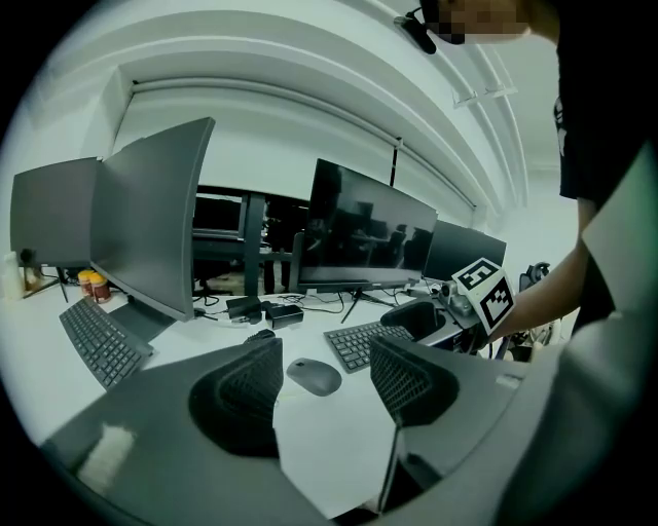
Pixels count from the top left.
Question: The point at (388,174) — depth, in m? Digits only.
Answer: 0.972

Question: The point at (254,153) — depth, in m? Digits only.
Answer: 0.633

Question: The point at (417,393) — depth, in m? Digits only.
Answer: 0.046

